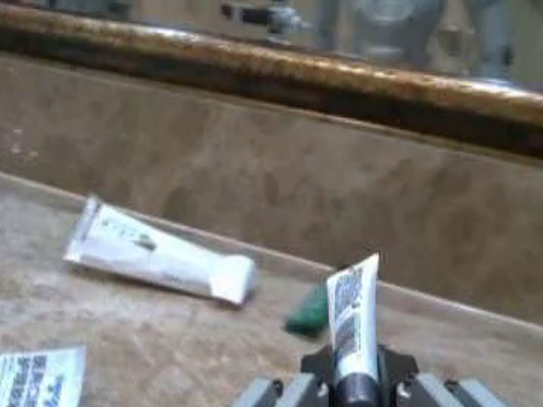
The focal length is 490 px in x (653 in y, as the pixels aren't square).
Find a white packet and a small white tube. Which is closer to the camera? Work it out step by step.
White packet: at (17, 398), depth ≈ 28.2 cm
Small white tube: at (110, 240), depth ≈ 45.8 cm
Compare the depths: 28.2 < 45.8
Answer: white packet
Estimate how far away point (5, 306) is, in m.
0.392
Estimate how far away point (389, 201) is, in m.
0.534
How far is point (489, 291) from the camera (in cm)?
51.6
